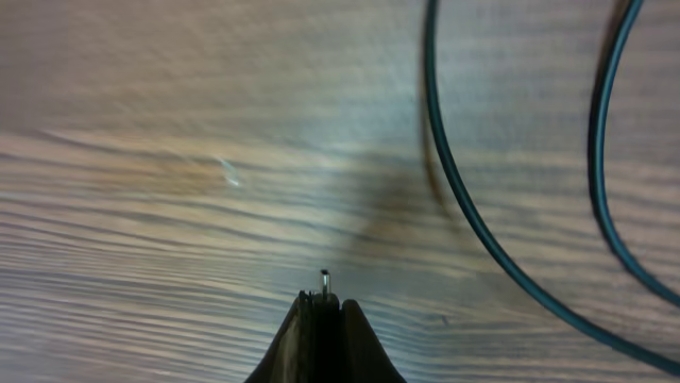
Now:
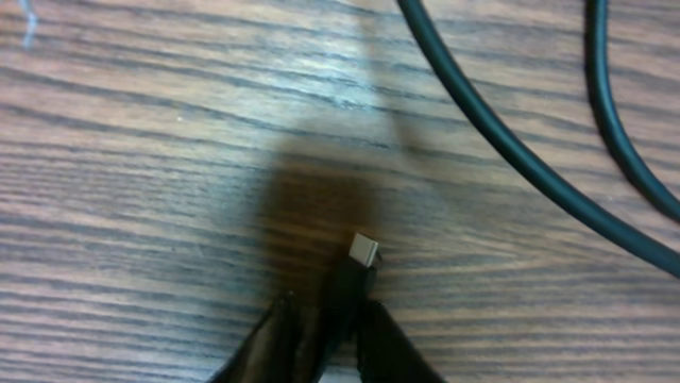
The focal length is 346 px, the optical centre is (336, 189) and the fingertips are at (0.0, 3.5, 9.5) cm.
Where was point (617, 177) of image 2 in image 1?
[620, 269]
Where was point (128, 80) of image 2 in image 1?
[287, 212]
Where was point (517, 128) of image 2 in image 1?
[539, 236]
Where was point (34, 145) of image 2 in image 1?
[234, 250]
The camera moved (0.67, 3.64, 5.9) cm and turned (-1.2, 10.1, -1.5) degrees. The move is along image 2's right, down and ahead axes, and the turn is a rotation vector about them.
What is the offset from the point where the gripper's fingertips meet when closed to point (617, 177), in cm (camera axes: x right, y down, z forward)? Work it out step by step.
Match in image 1: (620, 269)
Lens distortion: small
Corrected for the turn = (620, 269) rotated by (1.2, -10.1, 1.5) degrees = (527, 259)
Shift in x = 527 - 617 = -90 px
Pixels from centre = 527 - 336 = 191 px
Depth = (focal length · move right - pixels from centre · move ahead) / shift = (346 · 0.67 - 191 · 5.9) / (-90) = (231.82 - 1126.9) / (-90) = -895.08 / (-90) = 9.9 cm
Right of the camera = (x - centre x) · depth / focal length = (617 - 336) · 9.9 / 346 = 8.0 cm
Down from the camera = (y - centre y) · depth / focal length = (177 - 189) · 9.9 / 346 = -0.3 cm
Offset = (right, down, depth) - fingertips = (8.0, -0.3, 9.9) - (0.0, 3.5, 9.5) = (8.0, -3.8, 0.4) cm
Between the fingers? no
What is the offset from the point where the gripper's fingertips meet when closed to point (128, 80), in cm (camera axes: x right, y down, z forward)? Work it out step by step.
Match in image 1: (287, 212)
Lens distortion: small
Corrected for the turn = (287, 212) rotated by (1.2, -10.1, 1.5) degrees = (222, 203)
Shift in y = 203 - 80 = 123 px
Pixels from centre = 203 - 189 = 14 px
Depth = (focal length · move down - pixels from centre · move ahead) / shift = (346 · 3.64 - 14 · 5.9) / 123 = (1259.44 - 82.6) / 123 = 1176.84 / 123 = 9.6 cm
Right of the camera ≈ -5.9 cm
Down from the camera ≈ -3.1 cm
Offset = (right, down, depth) - fingertips = (-5.9, -3.1, 9.6) - (0.0, 3.5, 9.5) = (-5.9, -6.6, 0.1) cm
Between the fingers? no
